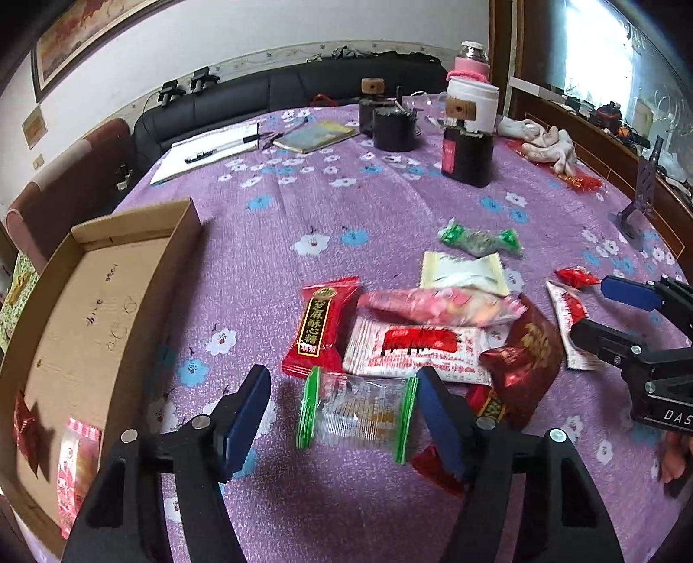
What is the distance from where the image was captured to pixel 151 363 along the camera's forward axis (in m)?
0.137

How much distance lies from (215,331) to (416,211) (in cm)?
18.2

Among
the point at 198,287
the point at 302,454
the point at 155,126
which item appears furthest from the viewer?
the point at 155,126

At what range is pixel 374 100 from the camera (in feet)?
1.040

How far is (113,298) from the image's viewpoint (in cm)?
16.7

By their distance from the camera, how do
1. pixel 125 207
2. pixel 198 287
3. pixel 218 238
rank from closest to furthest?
pixel 198 287
pixel 218 238
pixel 125 207

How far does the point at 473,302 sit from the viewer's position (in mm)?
138

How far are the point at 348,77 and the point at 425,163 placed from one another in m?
1.178

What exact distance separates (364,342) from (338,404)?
0.114 feet

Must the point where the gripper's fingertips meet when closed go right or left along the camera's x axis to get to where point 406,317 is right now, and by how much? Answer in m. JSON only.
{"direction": "right", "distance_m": 0.035}

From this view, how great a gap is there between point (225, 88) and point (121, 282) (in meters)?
1.327

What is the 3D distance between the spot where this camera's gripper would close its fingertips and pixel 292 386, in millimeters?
28

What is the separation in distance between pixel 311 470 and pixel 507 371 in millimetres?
105

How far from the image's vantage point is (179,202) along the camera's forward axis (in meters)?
0.188

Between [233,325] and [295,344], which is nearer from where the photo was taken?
[295,344]

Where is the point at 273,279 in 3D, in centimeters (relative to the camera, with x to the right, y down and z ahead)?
(-4.7, -1.3, 17.7)

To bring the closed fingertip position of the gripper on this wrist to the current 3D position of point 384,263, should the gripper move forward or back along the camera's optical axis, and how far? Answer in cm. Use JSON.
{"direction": "forward", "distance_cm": 5.0}

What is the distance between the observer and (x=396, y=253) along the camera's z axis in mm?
185

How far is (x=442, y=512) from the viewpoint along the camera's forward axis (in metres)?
0.087

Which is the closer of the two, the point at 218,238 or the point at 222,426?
the point at 222,426

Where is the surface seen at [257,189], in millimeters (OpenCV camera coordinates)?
(-91, -116, 256)

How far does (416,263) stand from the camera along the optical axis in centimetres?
17.9

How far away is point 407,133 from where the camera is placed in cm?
28.5

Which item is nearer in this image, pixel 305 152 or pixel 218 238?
pixel 218 238

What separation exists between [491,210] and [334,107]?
412mm

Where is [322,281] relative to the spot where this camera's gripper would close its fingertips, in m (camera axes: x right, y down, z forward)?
(-0.013, -0.046, 0.043)

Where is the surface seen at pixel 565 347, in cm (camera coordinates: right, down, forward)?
(14.0, 3.0, 12.1)
